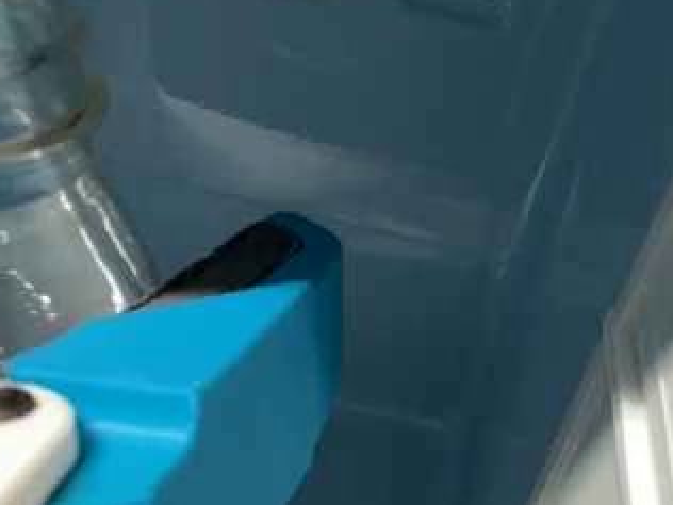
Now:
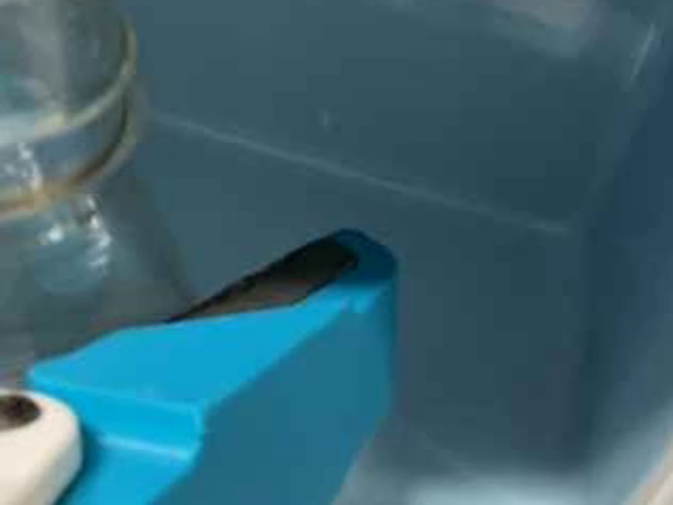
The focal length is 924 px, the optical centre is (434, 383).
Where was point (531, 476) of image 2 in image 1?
out of view
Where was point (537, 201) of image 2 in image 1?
[422, 403]
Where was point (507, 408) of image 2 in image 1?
out of view
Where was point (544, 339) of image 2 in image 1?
out of view
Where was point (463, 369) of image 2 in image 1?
out of view
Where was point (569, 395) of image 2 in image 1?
out of view
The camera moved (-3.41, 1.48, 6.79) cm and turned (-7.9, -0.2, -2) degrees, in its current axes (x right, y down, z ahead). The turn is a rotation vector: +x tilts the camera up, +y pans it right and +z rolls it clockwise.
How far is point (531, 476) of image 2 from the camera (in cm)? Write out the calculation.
Same point in image 1: out of view, so can't triangulate
Depth ≈ 22.8 cm
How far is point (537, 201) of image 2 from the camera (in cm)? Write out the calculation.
Same point in image 1: (422, 403)
Lens distortion: small
Without the rotation = (422, 403) rotated by (7.9, 0.2, 2) degrees = (427, 275)
Parallax in x = 427 - 537 = -110 px
Pixels from centre = 427 - 434 = -7 px
Depth = (focal length · move right - pixels from centre · move ahead) / parallax = (924 · (-3.41) - (-7) · 6.79) / (-110) = (-3150.84 - (-47.53)) / (-110) = -3103.31 / (-110) = 28.2 cm
